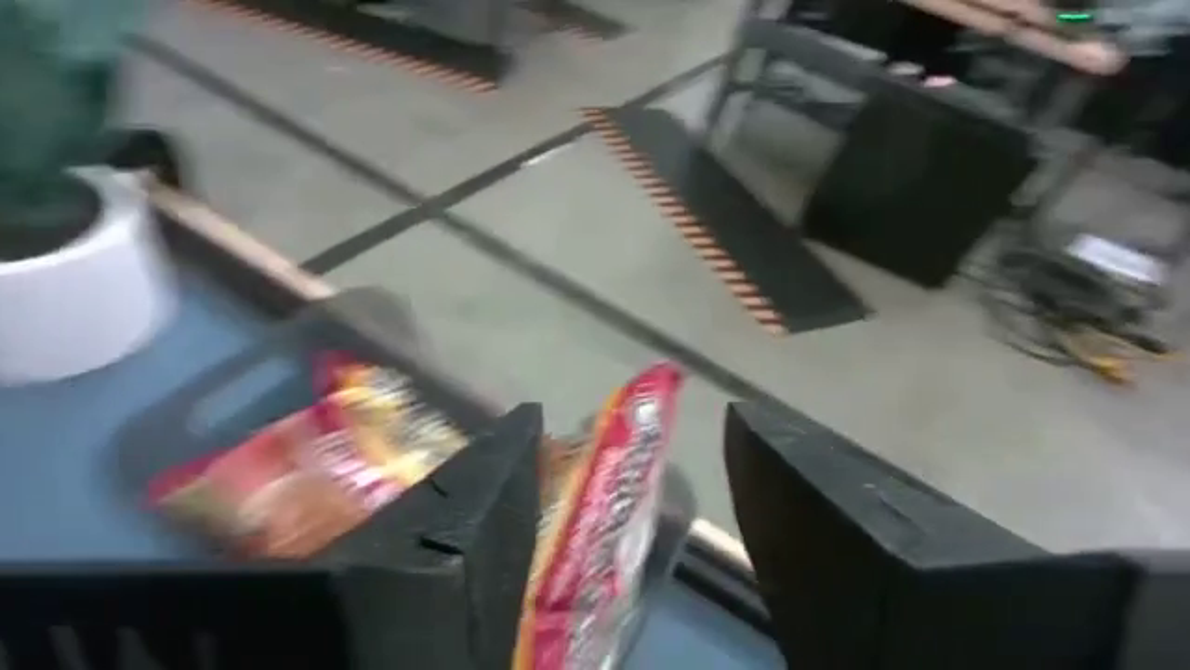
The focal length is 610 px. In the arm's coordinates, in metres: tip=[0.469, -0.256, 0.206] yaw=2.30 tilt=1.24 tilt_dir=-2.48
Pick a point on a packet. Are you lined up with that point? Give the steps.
Packet: pixel (601, 481)
Spot straight below the gripper: (569, 639)
Offset right in the image ≈ 0.009 m
Offset up in the image ≈ 0.047 m
Image right, in the arm's axes = (cos(yaw), sin(yaw)) = (cos(2.30), sin(2.30)) = (-0.666, 0.746)
Image up, in the arm's axes = (-sin(yaw), cos(yaw)) = (-0.746, -0.666)
Move = offset right · image right + offset up · image up = 0.009 · (-0.666, 0.746) + 0.047 · (-0.746, -0.666) = (-0.041, -0.025) m
Target = tip + move = (0.469, -0.256) + (-0.041, -0.025) = (0.428, -0.281) m
Length of the move = √((-0.041)² + (-0.025)²) = 0.048 m
Lined up (within 0.02 m)? 0.048 ≥ 0.02, so no
